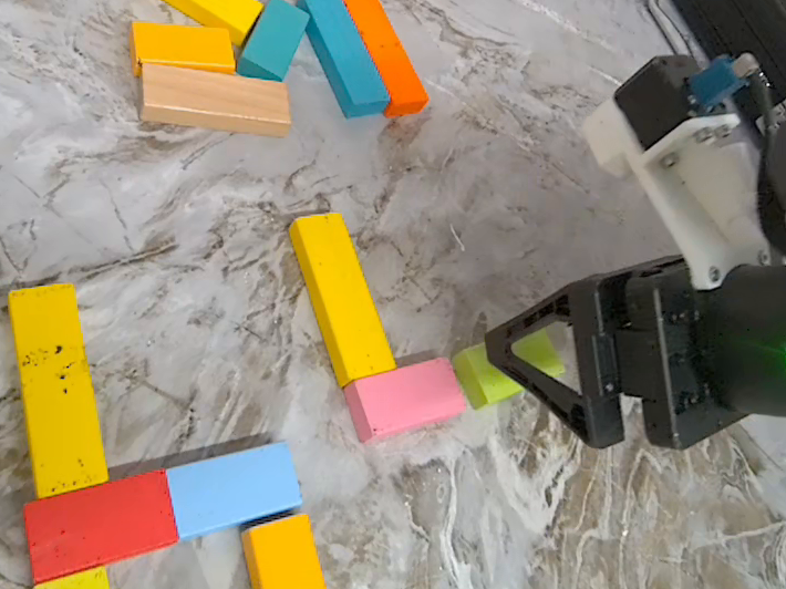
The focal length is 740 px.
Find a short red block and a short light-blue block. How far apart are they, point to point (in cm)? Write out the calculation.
Short red block: at (94, 525), depth ~ 31.1 cm
Short light-blue block: at (235, 488), depth ~ 33.6 cm
Difference across the image ~ 5.7 cm
Depth difference = 33.6 - 31.1 = 2.5 cm
Distance = sqrt(difference across the image**2 + depth difference**2) = sqrt(5.7**2 + 2.5**2) = 6.2 cm
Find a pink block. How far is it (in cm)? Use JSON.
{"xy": [397, 401], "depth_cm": 38.4}
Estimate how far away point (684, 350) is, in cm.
29.9
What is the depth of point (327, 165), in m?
0.46
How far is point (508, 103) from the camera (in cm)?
53.8
